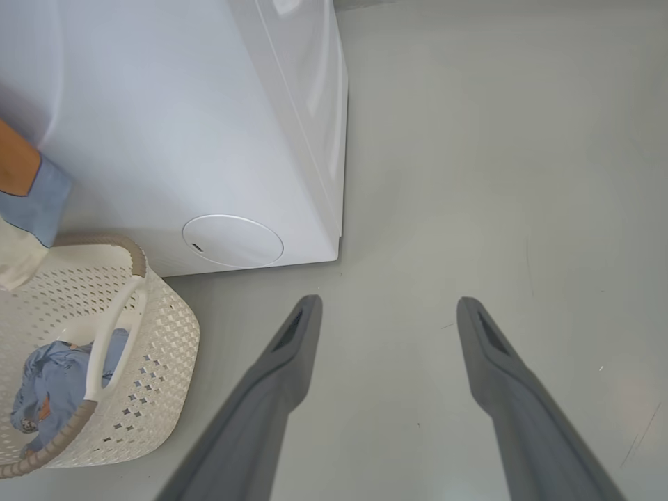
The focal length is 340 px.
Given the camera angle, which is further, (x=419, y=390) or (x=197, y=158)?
(x=419, y=390)

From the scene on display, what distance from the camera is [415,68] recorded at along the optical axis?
2.066 ft

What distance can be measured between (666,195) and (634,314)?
18.0cm

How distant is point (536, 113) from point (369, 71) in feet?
1.060

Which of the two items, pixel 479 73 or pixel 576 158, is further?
pixel 479 73

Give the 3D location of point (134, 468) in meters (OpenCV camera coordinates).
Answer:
(-0.206, 0.226, 0.373)

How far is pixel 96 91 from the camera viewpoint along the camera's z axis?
24.4 cm

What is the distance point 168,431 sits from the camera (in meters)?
0.374

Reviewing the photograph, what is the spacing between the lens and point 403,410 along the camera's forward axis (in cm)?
33.1

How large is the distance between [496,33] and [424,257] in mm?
541

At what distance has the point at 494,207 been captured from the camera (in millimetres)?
428

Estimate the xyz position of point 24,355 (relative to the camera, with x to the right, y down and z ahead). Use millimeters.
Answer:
(-378, 129, 452)

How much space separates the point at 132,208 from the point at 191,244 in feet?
0.227

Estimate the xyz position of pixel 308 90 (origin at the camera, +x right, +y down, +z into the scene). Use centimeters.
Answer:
(-2.5, -15.6, 33.8)

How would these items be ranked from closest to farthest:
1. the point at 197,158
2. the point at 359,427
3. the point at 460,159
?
the point at 197,158
the point at 359,427
the point at 460,159

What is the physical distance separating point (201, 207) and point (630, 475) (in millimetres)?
449

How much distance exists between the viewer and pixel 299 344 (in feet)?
0.267

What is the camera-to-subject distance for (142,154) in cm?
29.0

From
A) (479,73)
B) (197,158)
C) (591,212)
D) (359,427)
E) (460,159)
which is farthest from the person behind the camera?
(479,73)

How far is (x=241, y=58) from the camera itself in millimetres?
217

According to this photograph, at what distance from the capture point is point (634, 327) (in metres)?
0.309

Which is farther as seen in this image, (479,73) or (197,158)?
(479,73)

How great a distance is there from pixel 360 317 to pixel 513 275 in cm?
18.2
